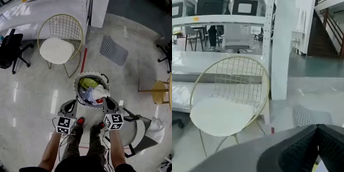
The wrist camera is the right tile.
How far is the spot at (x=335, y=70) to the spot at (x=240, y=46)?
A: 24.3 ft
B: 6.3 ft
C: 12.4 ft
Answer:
B
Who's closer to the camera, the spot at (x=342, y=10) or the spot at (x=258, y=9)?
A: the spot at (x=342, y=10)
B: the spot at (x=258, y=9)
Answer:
B
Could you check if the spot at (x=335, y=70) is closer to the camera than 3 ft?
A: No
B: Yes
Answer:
A
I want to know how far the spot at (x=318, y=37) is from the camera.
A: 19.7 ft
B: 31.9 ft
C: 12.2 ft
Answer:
C
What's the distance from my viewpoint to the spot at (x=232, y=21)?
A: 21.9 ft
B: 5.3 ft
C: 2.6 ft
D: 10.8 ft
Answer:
C
